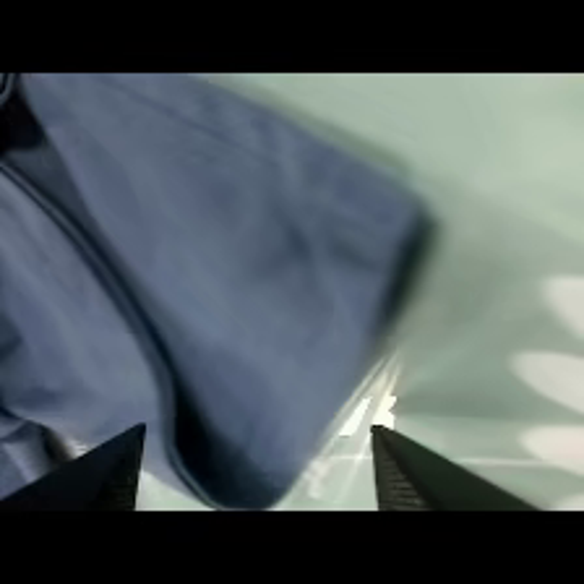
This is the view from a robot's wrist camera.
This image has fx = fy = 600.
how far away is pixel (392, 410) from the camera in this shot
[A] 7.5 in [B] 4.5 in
[A]
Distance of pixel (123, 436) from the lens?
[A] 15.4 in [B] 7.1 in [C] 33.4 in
[B]
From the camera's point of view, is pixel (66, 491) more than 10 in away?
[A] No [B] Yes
[A]
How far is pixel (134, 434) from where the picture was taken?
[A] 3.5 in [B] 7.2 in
[B]
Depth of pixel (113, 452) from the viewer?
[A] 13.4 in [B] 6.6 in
[B]
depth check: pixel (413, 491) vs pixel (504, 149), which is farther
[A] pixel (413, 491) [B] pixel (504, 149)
[A]
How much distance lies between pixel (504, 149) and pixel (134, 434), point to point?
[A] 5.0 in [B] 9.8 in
[A]
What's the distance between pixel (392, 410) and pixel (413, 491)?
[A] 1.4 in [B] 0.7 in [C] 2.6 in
[A]
